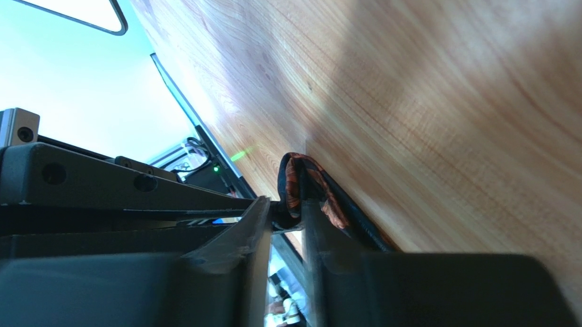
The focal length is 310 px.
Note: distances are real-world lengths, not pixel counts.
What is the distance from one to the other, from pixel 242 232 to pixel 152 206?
2.29 inches

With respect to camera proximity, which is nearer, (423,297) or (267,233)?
(423,297)

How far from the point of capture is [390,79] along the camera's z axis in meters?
0.079

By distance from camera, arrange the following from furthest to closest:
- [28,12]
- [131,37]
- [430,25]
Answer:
[131,37] → [28,12] → [430,25]

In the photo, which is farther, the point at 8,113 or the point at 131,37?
the point at 131,37

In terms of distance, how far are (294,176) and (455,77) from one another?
0.333ft

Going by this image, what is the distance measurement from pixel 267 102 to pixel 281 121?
0.014 meters

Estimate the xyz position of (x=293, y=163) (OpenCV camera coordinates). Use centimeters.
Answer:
(0.1, 0.0, 15.6)

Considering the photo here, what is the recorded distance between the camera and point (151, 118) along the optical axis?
74.7 centimetres

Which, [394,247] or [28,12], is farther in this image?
[28,12]

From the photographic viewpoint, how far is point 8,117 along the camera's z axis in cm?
11.3

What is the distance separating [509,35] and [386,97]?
3.5cm

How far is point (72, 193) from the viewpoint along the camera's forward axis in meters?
0.109

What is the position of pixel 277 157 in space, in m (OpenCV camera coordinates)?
(-0.010, -0.004, 0.216)

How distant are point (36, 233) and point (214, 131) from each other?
1.110 feet

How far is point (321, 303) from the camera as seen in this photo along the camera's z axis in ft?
0.180

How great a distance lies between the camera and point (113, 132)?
723 millimetres

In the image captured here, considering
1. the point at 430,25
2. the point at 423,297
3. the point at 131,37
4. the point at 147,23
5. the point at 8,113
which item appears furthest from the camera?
the point at 131,37

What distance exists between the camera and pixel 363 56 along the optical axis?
83 millimetres

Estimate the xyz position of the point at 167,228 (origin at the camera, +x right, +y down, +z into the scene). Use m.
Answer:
(-0.054, 0.028, 0.133)

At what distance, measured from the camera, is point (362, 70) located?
0.282ft

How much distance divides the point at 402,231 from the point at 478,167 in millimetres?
55

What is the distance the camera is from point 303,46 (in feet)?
0.349
